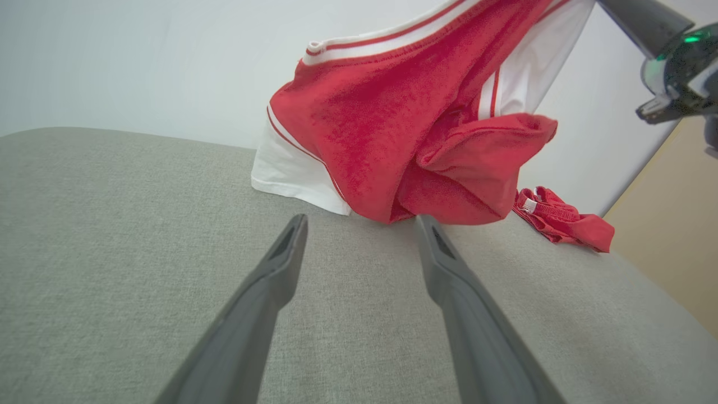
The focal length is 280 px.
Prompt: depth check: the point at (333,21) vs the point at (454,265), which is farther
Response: point at (333,21)

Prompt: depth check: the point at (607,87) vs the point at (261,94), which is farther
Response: point at (607,87)

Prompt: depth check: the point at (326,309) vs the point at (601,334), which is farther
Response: point at (601,334)

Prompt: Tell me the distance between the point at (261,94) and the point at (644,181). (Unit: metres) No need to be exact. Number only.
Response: 1.28

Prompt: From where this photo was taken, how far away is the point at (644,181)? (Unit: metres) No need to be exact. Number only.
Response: 0.93

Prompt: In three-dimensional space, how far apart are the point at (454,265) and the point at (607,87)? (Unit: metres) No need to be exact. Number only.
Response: 0.99

